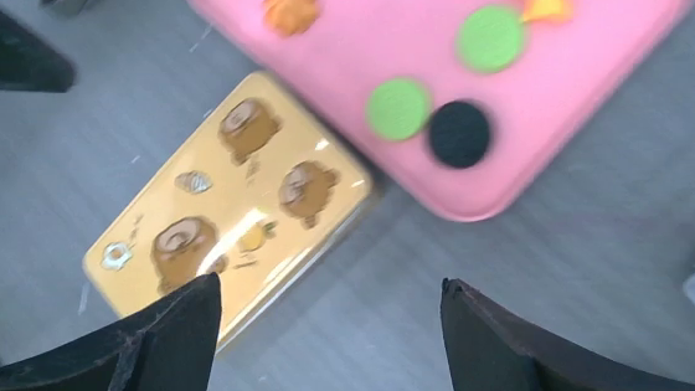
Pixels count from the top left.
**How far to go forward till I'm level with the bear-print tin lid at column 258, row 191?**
13.7 cm or so.

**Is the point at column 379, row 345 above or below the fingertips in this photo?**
In the photo, the point at column 379, row 345 is below the fingertips.

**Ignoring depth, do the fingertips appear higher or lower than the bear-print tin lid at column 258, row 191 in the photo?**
The fingertips are lower in the photo.

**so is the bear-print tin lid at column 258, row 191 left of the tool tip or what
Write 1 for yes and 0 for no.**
1

